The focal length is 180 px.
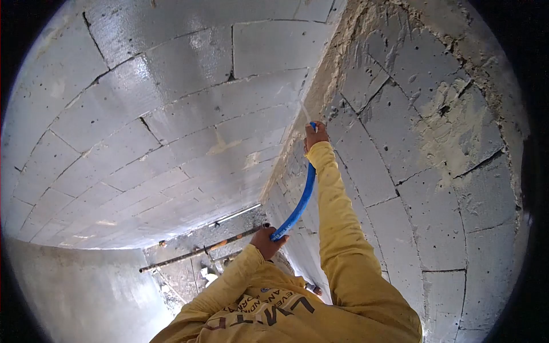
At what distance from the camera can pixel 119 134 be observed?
1.354 feet

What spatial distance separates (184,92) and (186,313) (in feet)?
1.91

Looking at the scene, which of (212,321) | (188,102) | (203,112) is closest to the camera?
(212,321)

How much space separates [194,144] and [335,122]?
1.973ft

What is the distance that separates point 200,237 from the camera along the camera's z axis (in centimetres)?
266.6

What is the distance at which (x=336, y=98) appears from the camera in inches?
22.35

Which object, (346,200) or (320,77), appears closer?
(346,200)

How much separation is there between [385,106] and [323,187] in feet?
1.03

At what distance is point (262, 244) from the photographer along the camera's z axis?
43.2 centimetres

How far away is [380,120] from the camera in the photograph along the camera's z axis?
0.43m

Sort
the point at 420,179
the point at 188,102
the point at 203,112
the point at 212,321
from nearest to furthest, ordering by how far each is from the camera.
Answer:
the point at 212,321 → the point at 420,179 → the point at 188,102 → the point at 203,112

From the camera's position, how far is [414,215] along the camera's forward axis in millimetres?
396

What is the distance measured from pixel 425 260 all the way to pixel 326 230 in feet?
1.46

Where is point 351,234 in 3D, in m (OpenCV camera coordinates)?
(0.172, 0.111, 0.315)

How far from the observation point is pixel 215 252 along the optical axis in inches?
105.69

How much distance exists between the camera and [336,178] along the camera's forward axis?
0.39 metres

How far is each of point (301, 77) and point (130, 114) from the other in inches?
24.16

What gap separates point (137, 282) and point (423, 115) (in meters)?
3.25

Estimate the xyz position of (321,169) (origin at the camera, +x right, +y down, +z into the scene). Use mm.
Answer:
(132, -26, 415)

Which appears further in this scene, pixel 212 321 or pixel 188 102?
pixel 188 102

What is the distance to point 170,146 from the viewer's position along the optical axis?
62.8cm

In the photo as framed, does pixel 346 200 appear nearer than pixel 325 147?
Yes

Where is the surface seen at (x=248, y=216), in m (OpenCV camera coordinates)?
(-0.308, 0.608, 2.855)
